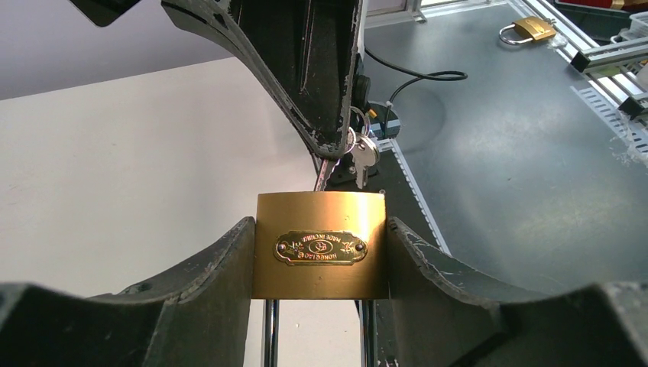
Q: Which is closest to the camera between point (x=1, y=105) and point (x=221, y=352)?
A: point (x=221, y=352)
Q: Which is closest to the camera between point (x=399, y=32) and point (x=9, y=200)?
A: point (x=9, y=200)
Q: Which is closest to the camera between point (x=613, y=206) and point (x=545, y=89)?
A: point (x=613, y=206)
